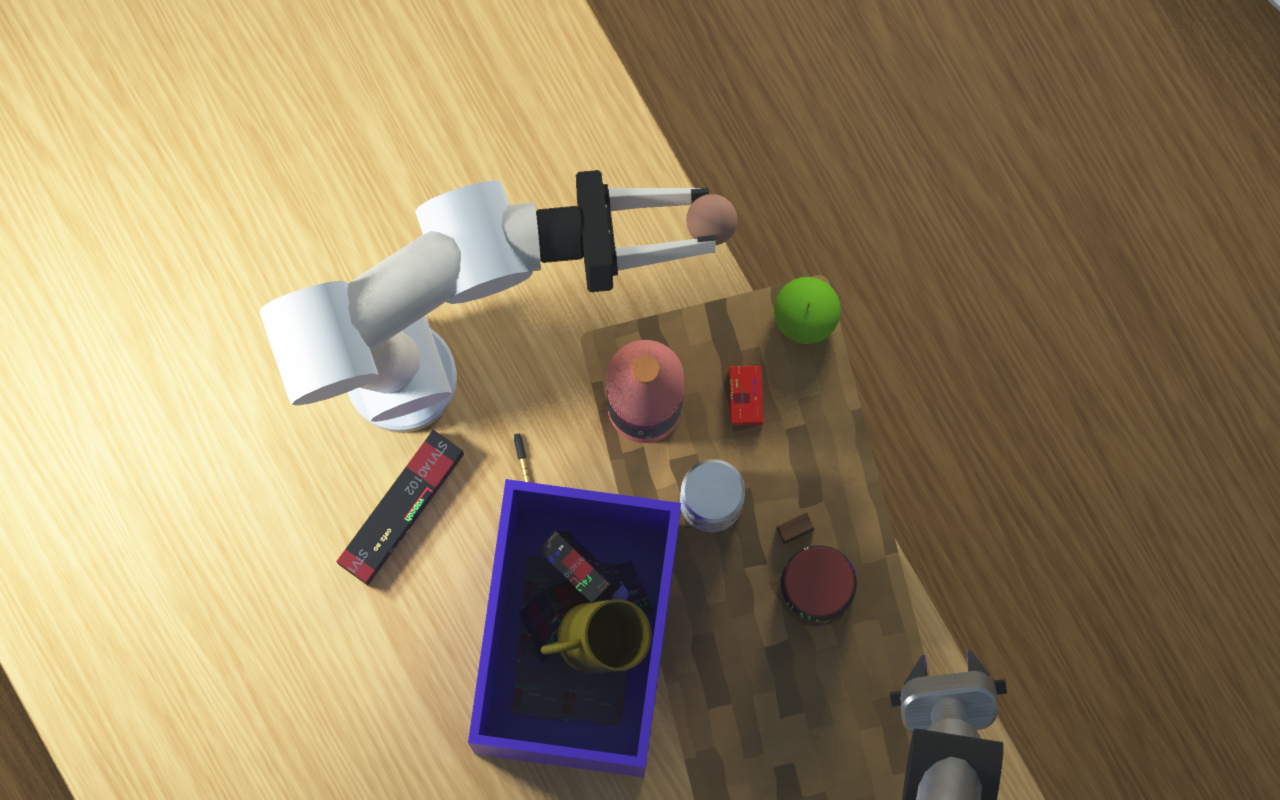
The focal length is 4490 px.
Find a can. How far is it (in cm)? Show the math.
Location: (712, 495)
Endpoints: (712, 459), (712, 531)
Apparent span = 531 - 459 = 72 px
Actual span ≈ 8.3 cm
Distance = focal length × actual span / apparent span = 4490 × 8.3 / 72 = 517.6 cm
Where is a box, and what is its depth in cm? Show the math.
Location: (746, 395)
Endpoints: (745, 366), (747, 424)
Apparent span = √((747 - 745)² + (424 - 366)²) = 58 px
Actual span ≈ 6.8 cm
Distance = focal length × actual span / apparent span = 4490 × 6.8 / 58 = 526.4 cm
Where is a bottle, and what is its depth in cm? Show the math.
Location: (645, 391)
Endpoints: (607, 391), (682, 391)
Apparent span = 682 - 607 = 75 px
Actual span ≈ 8.4 cm
Distance = focal length × actual span / apparent span = 4490 × 8.4 / 75 = 502.9 cm
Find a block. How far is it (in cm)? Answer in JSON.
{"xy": [795, 528], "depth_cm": 524.8}
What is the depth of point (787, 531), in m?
5.25
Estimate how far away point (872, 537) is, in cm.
527.4
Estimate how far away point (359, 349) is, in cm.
483.6
